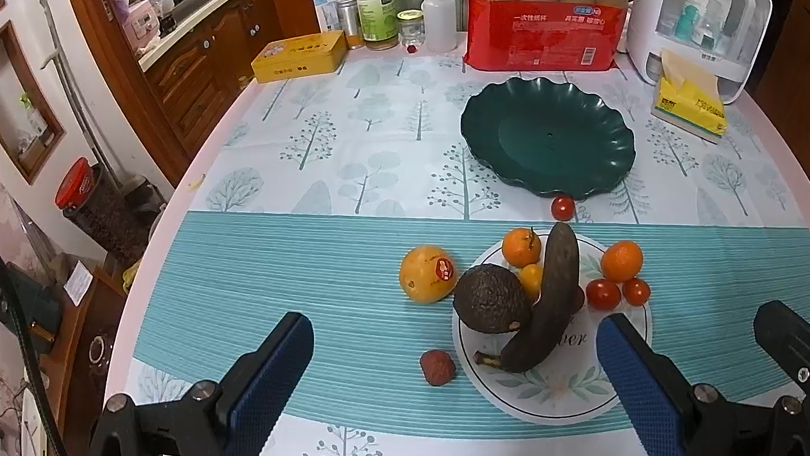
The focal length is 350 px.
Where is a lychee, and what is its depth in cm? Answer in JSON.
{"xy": [437, 368], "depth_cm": 27.3}
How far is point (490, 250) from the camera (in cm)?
37.2
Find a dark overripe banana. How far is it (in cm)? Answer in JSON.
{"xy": [548, 300], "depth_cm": 28.2}
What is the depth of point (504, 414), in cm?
27.1
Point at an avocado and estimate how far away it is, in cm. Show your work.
Pixel: (491, 297)
Edges: (453, 299), (530, 299)
Apparent size = 530 - 453 = 77 px
Actual size ≈ 6.5 cm
Depth = focal length · actual size / apparent size = 350 · 6.5 / 77 = 29.5 cm
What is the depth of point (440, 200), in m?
0.413
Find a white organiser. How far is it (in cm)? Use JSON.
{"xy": [703, 12], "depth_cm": 46.9}
